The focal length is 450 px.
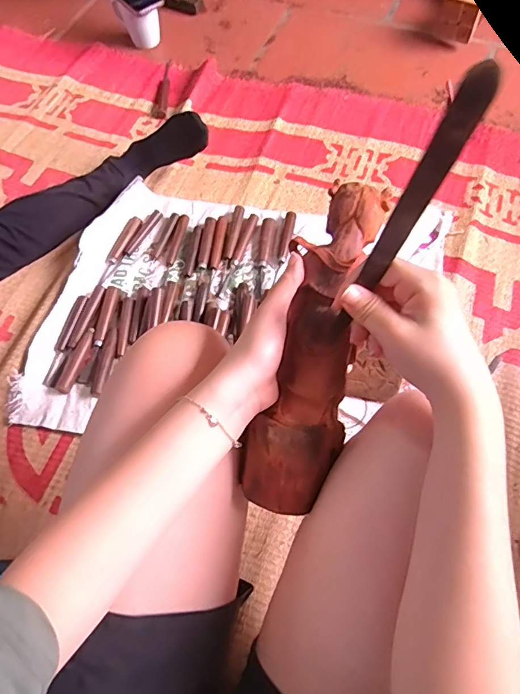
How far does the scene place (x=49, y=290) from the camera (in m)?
0.805

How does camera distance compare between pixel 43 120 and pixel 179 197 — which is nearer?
pixel 179 197

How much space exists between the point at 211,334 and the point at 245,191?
1.951ft

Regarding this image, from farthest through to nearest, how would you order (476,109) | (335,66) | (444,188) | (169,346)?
(335,66)
(444,188)
(169,346)
(476,109)

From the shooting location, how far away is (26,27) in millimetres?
1166

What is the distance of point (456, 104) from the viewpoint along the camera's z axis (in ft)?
0.746

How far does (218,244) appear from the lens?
835 mm

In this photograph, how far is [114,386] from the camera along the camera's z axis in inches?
14.99

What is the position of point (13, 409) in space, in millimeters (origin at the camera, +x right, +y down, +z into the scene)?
(-390, 98, 716)

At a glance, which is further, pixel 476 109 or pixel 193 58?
pixel 193 58

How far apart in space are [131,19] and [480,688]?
134.6cm

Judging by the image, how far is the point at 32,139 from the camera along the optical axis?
1.003m

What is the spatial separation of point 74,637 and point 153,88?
1093 mm

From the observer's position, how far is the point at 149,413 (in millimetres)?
359

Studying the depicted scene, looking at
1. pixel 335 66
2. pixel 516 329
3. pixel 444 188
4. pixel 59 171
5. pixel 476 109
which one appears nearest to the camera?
pixel 476 109

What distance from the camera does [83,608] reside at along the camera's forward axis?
30.5cm

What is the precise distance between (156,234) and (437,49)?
31.74 inches

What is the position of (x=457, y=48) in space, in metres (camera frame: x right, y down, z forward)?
(0.460, -0.694, 1.054)

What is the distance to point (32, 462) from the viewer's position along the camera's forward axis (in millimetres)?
692

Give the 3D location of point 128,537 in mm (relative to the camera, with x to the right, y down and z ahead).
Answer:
(-91, 132, 313)

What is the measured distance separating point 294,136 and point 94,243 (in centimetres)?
48.3

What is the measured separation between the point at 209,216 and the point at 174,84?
0.410 m

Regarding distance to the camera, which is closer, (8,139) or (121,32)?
(8,139)
